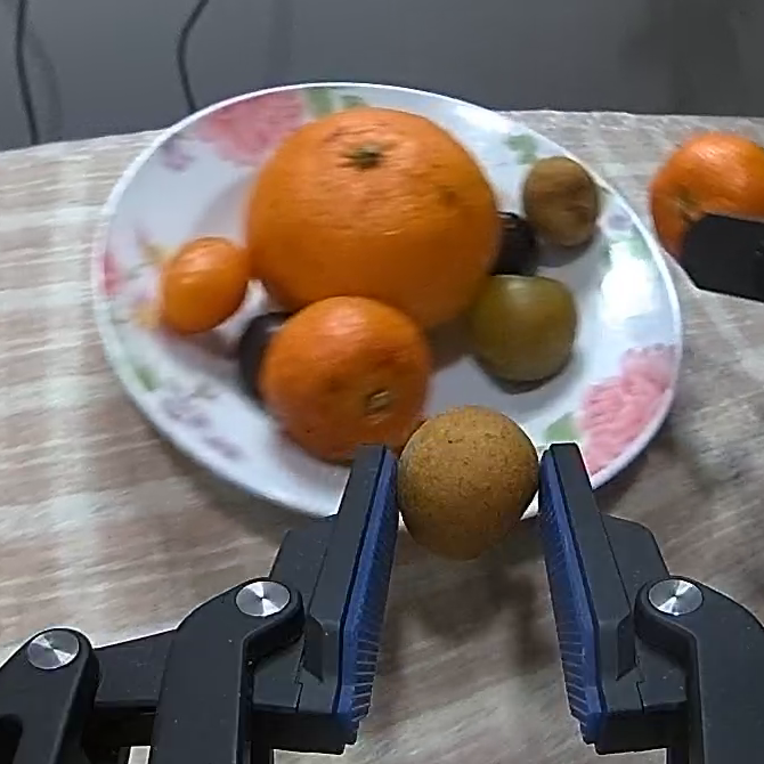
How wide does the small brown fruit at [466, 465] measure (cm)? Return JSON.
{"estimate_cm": 2.2}
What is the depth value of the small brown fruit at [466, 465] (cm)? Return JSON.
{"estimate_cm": 10.9}
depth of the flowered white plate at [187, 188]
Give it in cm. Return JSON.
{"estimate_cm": 21.0}
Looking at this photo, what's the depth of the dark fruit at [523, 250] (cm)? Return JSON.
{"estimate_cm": 23.2}
